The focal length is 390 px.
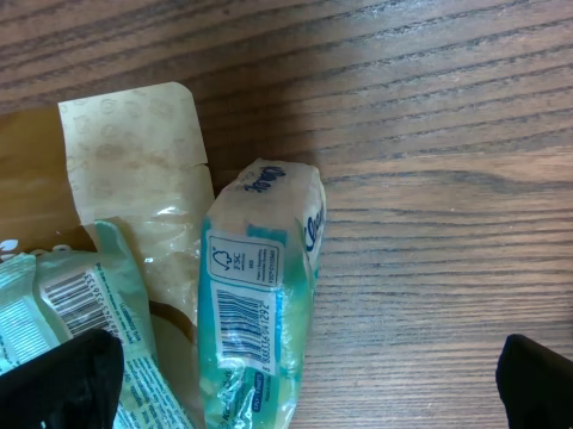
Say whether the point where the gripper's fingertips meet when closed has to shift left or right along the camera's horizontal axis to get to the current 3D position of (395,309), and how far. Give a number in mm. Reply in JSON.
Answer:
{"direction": "right", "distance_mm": 41}

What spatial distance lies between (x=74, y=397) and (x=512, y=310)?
0.152 m

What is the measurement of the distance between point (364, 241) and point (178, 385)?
8.6cm

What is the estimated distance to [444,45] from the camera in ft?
0.381

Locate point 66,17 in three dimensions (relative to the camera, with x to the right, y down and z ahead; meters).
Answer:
(-0.067, -0.060, 0.121)

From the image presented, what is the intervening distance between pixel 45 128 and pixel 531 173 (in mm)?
164

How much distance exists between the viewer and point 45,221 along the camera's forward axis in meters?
0.130

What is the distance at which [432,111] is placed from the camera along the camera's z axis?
0.406 feet

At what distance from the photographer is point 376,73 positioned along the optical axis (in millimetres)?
120

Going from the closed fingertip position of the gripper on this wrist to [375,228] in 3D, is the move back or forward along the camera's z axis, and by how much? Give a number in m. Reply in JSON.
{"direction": "forward", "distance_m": 0.046}

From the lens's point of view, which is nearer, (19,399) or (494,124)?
(19,399)

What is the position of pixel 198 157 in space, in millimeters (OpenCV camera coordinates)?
(-30, -19, 134)

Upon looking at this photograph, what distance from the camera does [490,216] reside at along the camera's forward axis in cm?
13.7

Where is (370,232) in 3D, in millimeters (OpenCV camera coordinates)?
(31, 7, 142)

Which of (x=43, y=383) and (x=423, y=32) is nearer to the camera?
(x=43, y=383)

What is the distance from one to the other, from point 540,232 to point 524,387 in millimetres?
76

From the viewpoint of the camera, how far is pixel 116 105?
129 millimetres

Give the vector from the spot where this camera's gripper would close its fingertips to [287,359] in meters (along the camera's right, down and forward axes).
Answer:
(-0.003, 0.004, 0.006)

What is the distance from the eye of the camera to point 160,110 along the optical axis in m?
0.129

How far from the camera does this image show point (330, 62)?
0.120 metres

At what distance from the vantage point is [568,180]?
13.0cm

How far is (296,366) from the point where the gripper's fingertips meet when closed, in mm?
11

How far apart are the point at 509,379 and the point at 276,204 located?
0.226 feet

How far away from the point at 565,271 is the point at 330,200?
9.6 cm
